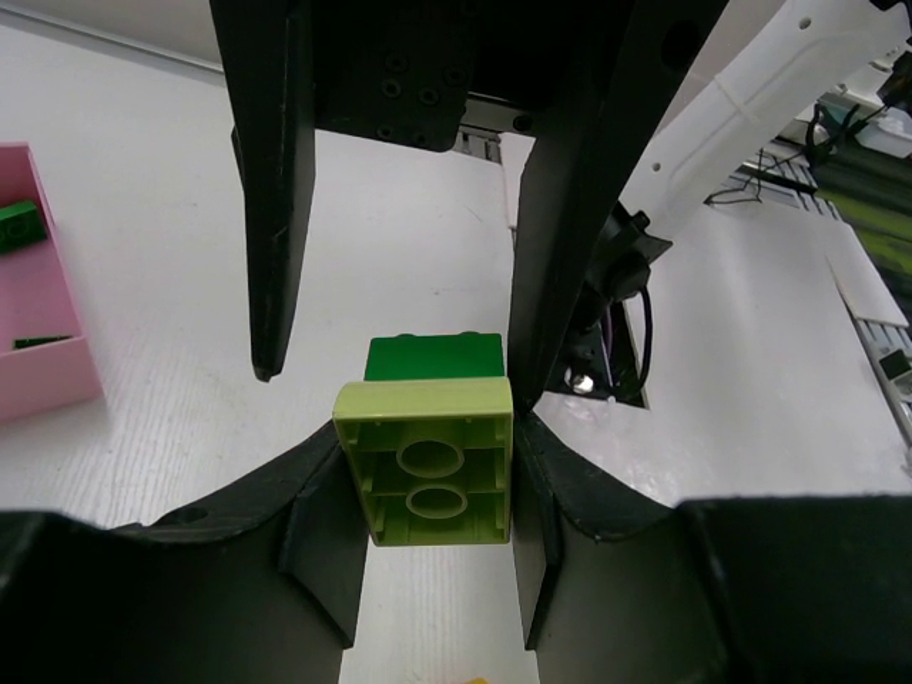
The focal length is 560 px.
> The pink plastic tray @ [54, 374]: left or right of the hand?
left
> tcp to the pink plastic tray along the approach axis, how far
11.7 centimetres
